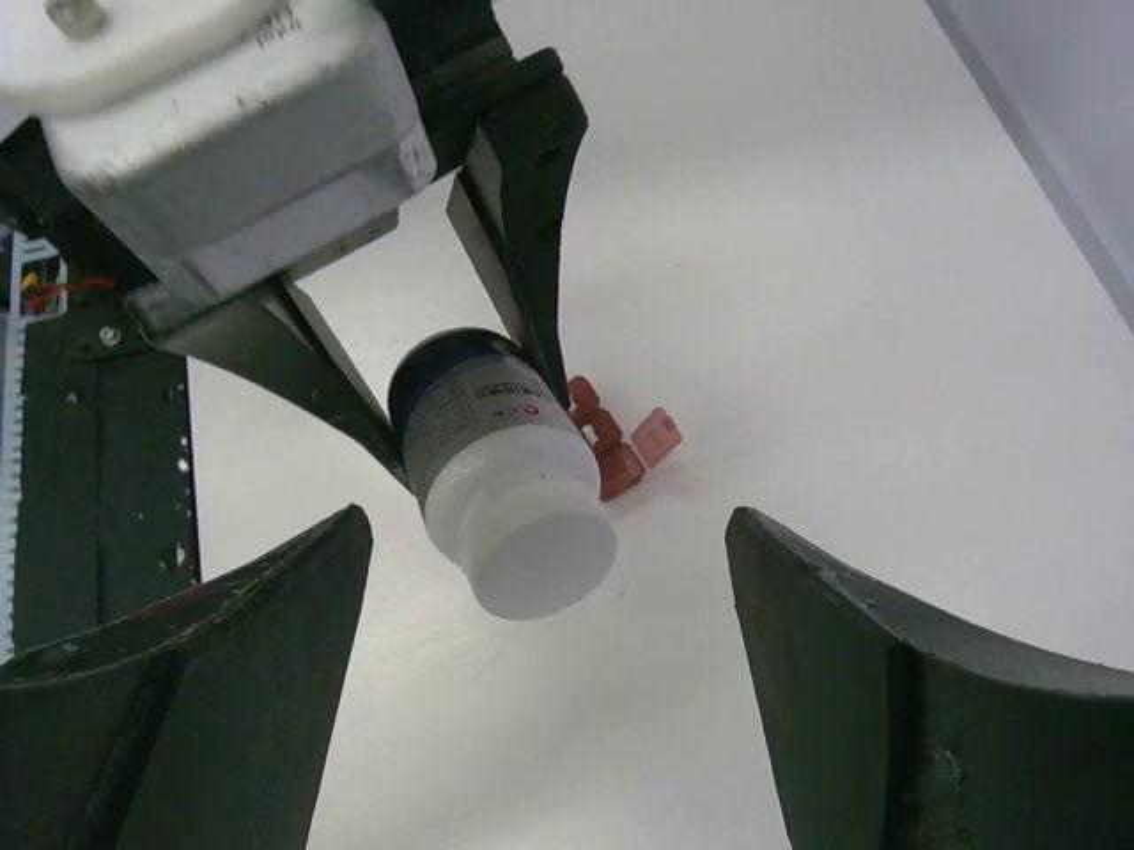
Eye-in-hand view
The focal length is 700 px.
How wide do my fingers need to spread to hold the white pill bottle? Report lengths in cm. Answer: 5 centimeters
